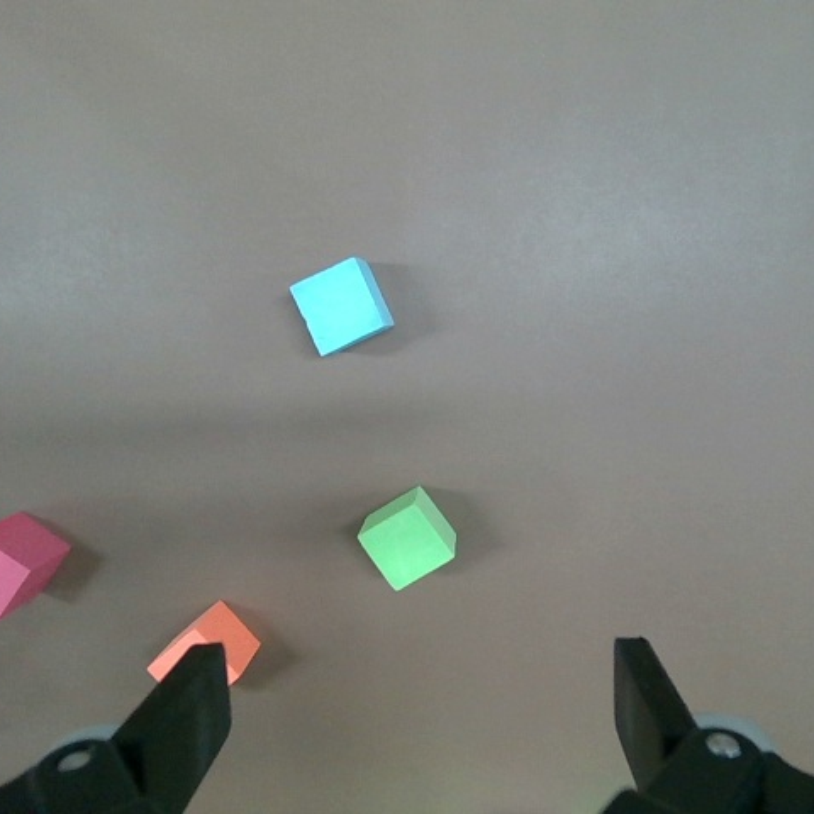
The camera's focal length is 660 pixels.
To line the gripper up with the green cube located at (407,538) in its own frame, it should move 36 mm to the left and 94 mm down.
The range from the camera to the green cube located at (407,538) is 556 mm.
